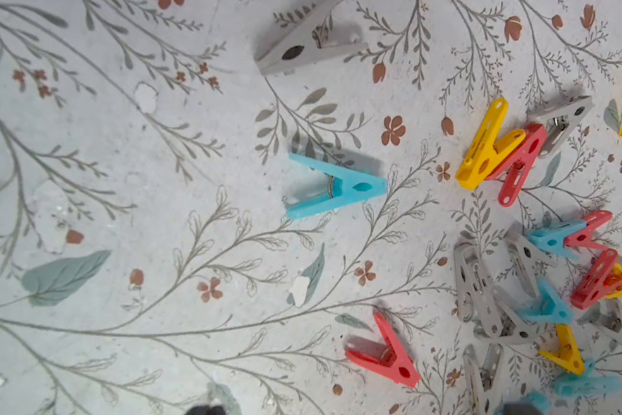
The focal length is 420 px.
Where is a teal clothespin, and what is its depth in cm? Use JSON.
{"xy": [573, 386], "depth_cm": 35.8}
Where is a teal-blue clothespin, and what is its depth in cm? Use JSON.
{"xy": [353, 186], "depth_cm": 22.5}
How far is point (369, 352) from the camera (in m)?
0.260
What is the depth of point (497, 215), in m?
0.294
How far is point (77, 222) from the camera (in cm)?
17.3
